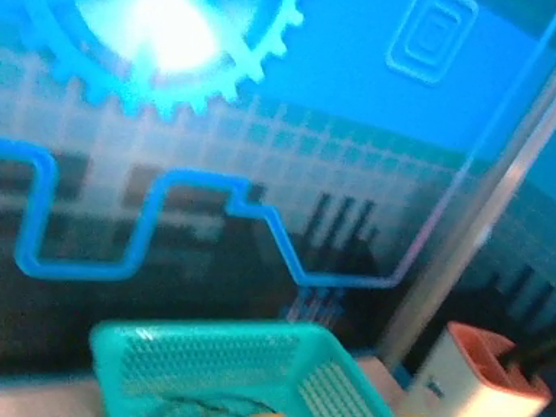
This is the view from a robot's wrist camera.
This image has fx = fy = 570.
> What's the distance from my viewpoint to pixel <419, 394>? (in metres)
Roughly 0.799 metres from the viewpoint.
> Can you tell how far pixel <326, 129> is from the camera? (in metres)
Around 0.702 metres.
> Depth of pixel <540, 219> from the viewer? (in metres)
Pixel <540, 219> sits about 0.850 metres away.
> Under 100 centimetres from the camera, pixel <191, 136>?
Yes
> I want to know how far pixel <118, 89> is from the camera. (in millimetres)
I'd say 556 millimetres.
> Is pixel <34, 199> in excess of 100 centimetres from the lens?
No
